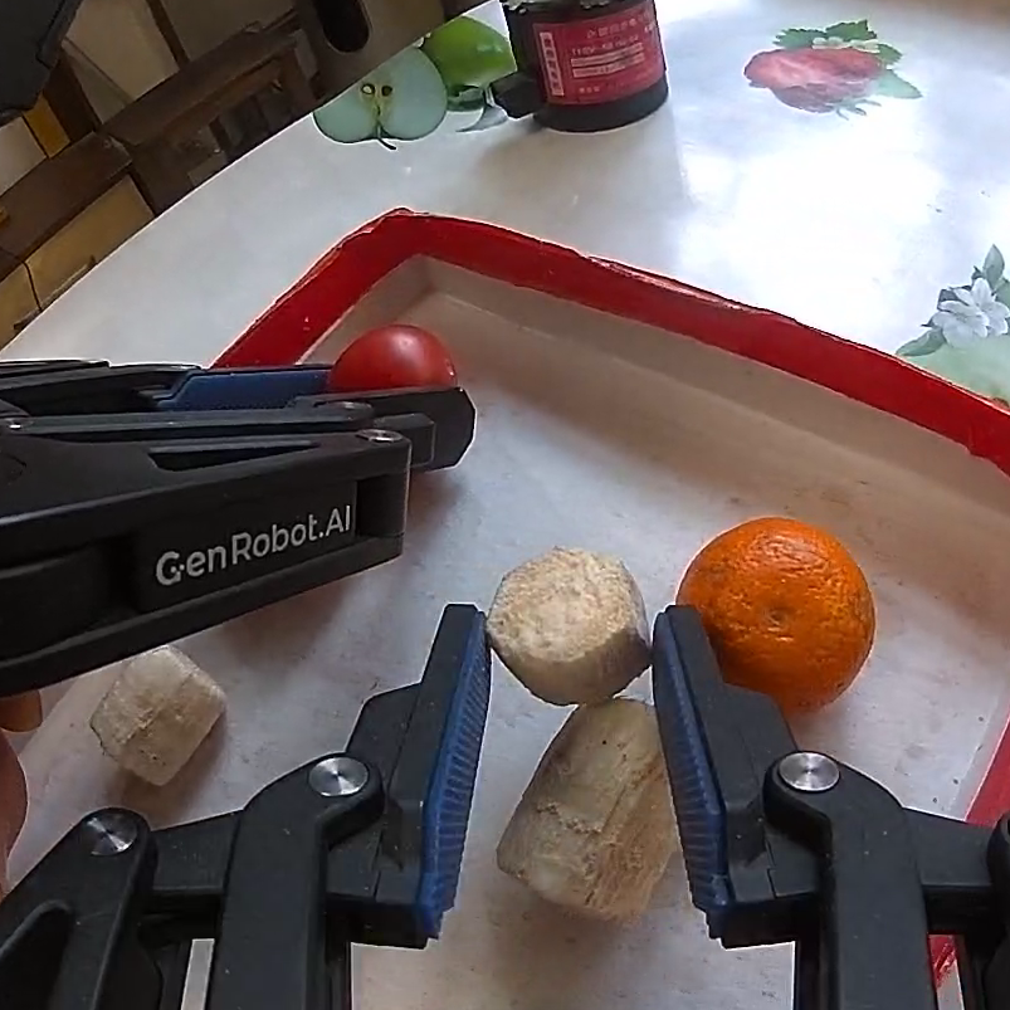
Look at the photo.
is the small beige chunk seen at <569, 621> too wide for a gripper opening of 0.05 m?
no
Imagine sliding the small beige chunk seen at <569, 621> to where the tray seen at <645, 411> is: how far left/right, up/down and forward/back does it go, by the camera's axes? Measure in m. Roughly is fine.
0.02 right, then 0.03 up, then 0.08 forward
